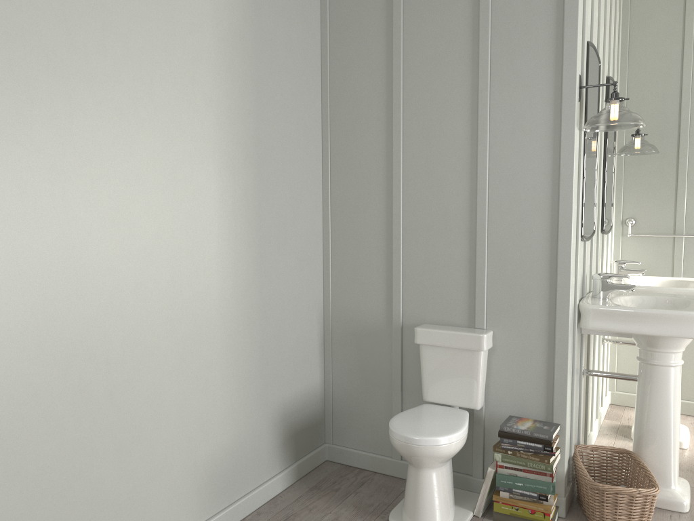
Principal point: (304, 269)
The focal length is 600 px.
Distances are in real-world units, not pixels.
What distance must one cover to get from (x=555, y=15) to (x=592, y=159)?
0.71m

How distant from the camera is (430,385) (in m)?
2.72

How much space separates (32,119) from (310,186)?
1489 mm

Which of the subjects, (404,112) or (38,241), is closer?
(38,241)

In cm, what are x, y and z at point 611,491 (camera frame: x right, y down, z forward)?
(121, 87, 237)

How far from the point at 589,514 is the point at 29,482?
2.17 metres

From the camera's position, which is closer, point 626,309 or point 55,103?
point 55,103

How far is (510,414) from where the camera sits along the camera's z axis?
2642 millimetres

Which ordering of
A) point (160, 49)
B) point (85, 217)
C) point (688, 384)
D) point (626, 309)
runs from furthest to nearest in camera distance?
1. point (688, 384)
2. point (626, 309)
3. point (160, 49)
4. point (85, 217)

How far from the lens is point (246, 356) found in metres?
2.57

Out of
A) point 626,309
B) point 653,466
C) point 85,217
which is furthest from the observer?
point 653,466

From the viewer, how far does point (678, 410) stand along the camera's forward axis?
2.63 meters

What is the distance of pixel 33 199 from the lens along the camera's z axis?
5.58 ft

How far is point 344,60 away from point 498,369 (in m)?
1.63

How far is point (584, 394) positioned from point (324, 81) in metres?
2.05

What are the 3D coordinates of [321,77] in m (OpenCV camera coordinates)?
(0.08, -0.96, 2.99)

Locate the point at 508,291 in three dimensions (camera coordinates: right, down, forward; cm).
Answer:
(88, 9, 260)

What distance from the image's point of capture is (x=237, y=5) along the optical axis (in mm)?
2426

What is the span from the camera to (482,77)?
2570mm

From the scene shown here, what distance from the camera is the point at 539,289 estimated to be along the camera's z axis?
2533 mm

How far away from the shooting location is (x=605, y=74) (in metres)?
3.13

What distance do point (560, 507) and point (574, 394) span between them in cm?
48
